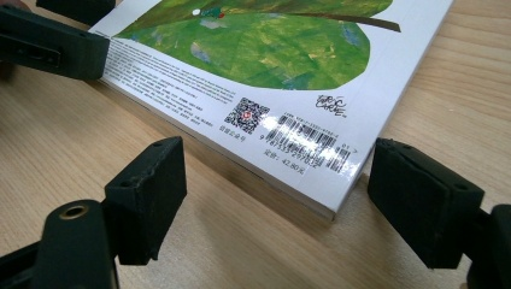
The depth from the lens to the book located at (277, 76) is 10.7 cm.
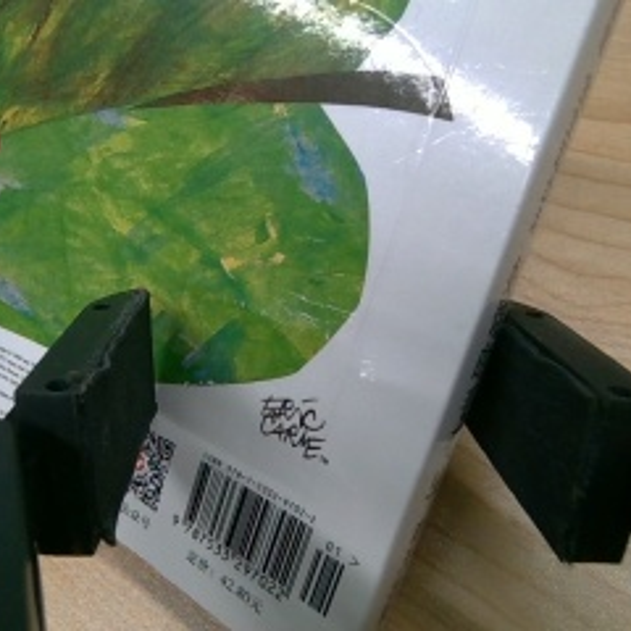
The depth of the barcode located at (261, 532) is 8.6 cm.
